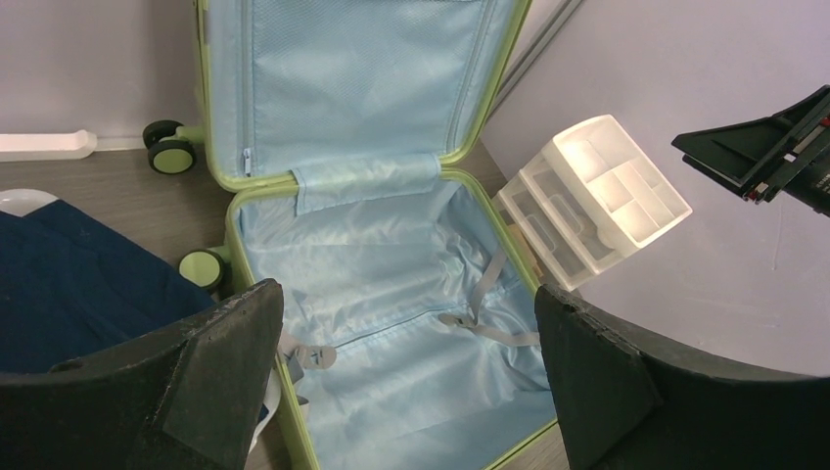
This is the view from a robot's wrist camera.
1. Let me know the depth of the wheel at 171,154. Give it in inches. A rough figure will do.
21
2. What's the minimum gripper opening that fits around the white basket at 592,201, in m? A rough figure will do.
0.26
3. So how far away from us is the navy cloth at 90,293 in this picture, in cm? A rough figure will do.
38
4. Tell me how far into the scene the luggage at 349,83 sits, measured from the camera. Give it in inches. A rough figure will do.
22
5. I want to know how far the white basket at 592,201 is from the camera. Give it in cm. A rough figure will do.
69
